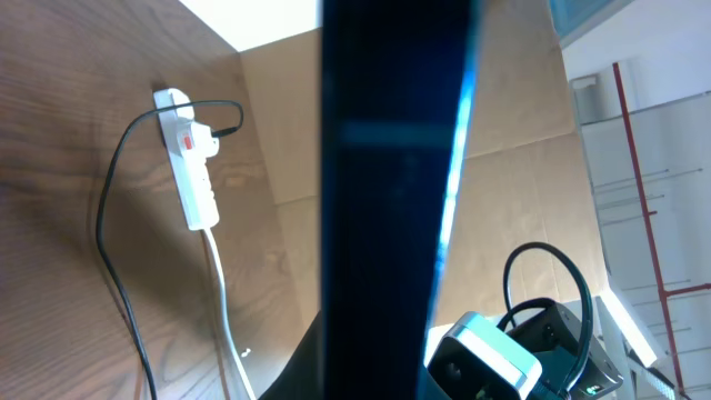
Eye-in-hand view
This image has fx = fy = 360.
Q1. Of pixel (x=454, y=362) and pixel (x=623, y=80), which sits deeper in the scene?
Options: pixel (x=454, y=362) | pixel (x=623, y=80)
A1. pixel (x=623, y=80)

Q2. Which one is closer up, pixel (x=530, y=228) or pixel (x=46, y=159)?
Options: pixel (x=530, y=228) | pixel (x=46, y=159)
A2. pixel (x=46, y=159)

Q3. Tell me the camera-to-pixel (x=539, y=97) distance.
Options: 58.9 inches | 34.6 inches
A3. 34.6 inches

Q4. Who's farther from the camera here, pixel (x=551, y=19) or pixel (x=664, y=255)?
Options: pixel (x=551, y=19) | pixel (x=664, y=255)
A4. pixel (x=664, y=255)

